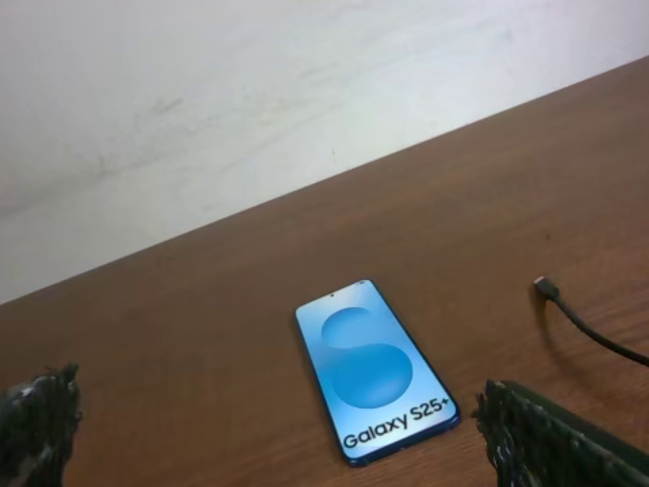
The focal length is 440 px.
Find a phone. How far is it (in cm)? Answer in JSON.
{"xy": [390, 403], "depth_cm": 27.8}
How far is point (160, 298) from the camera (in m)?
0.504
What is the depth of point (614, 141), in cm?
46.2
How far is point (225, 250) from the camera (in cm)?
54.7
